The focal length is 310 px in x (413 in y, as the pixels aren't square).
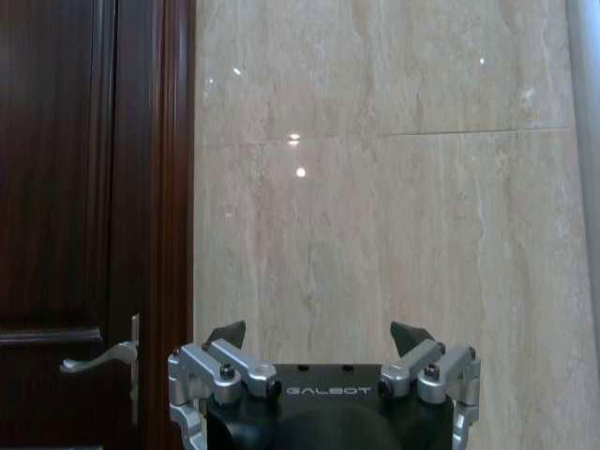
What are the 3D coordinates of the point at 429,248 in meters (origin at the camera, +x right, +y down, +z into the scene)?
(0.138, 0.015, 0.328)

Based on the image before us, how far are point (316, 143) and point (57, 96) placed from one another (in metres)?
0.414

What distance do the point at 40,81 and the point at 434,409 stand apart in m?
0.614

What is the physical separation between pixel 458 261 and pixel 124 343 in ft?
1.390

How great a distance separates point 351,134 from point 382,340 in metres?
0.174

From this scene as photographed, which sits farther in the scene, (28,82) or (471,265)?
(28,82)

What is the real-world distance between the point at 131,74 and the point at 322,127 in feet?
1.028

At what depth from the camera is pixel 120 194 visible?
0.438 m

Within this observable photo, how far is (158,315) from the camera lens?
333mm

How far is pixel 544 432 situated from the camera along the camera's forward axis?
30.1cm

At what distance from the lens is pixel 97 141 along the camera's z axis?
44.6cm

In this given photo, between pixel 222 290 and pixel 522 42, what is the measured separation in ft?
1.305

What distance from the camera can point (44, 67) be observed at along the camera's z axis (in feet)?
1.525

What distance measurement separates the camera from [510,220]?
32.4cm

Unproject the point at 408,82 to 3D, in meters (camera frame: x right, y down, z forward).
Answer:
(0.121, -0.126, 0.343)

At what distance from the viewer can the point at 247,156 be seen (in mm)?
350

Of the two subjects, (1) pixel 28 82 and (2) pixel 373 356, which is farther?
(1) pixel 28 82

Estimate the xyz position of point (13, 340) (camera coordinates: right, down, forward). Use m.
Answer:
(-0.410, 0.118, 0.426)

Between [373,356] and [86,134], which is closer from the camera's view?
[373,356]

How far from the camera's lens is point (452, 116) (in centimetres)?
33.7

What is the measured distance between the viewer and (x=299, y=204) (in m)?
0.341
